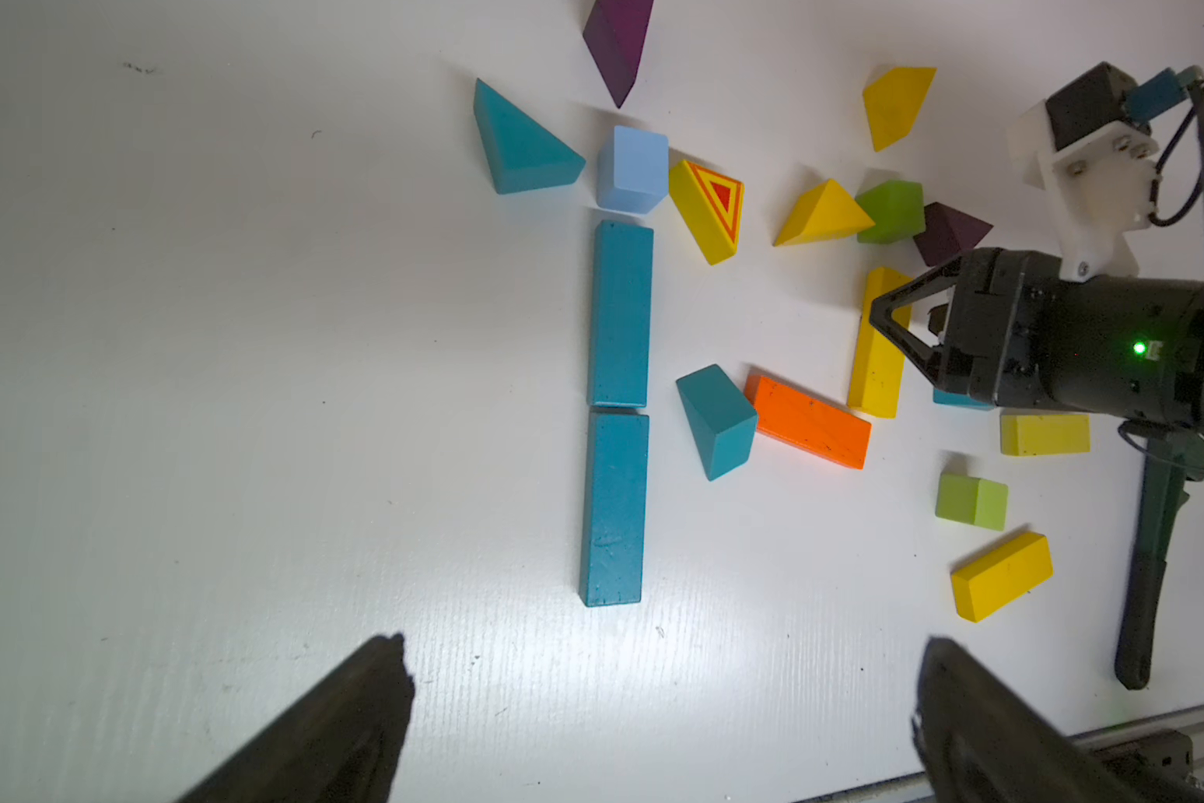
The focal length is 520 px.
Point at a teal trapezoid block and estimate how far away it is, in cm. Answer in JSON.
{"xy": [715, 419], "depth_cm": 28.0}
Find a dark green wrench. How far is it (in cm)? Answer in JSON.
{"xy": [1151, 550], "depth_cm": 45.2}
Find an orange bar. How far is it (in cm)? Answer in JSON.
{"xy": [809, 419], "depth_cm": 31.4}
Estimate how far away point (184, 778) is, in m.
0.20
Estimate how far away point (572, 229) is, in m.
0.28
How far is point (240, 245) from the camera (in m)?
0.22
